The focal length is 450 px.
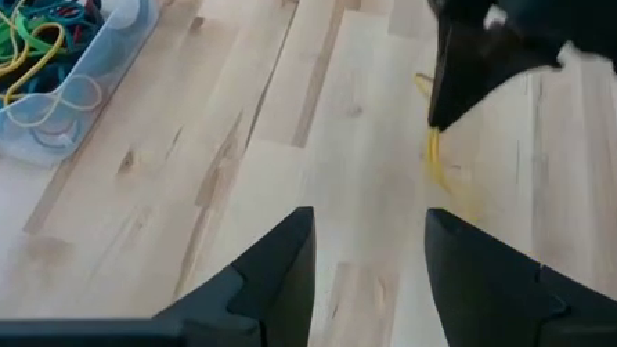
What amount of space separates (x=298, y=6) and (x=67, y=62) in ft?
0.661

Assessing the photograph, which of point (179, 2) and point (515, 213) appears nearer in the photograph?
point (515, 213)

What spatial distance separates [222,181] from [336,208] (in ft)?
0.286

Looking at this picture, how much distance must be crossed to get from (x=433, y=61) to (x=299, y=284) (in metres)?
0.347

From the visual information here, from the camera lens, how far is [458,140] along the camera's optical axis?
0.352 meters

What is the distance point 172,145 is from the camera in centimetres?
35.1

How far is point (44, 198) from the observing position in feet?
1.091

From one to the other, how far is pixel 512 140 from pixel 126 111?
0.311 m

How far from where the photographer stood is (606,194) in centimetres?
33.0

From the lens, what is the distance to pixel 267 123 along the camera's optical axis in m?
0.359

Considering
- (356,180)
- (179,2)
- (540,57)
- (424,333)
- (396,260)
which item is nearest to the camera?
(540,57)

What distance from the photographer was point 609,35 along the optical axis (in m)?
0.165

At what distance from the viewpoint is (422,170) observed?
1.117 ft

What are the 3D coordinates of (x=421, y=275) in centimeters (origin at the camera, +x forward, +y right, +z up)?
(30.6, 7.7, -7.0)

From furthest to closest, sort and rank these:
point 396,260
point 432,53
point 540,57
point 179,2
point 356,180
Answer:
point 179,2 > point 432,53 > point 356,180 > point 396,260 > point 540,57

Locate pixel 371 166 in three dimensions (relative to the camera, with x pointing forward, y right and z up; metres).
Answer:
(0.342, 0.048, 0.006)

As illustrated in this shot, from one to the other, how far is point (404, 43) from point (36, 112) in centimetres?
29.4

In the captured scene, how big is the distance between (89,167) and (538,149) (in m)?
0.348

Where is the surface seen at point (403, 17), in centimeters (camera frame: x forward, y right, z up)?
(41.0, 8.9, 14.7)

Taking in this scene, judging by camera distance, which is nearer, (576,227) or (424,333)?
(424,333)

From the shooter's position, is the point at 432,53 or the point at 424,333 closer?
the point at 424,333

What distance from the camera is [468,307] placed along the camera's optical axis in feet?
0.264

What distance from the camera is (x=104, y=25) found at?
333mm
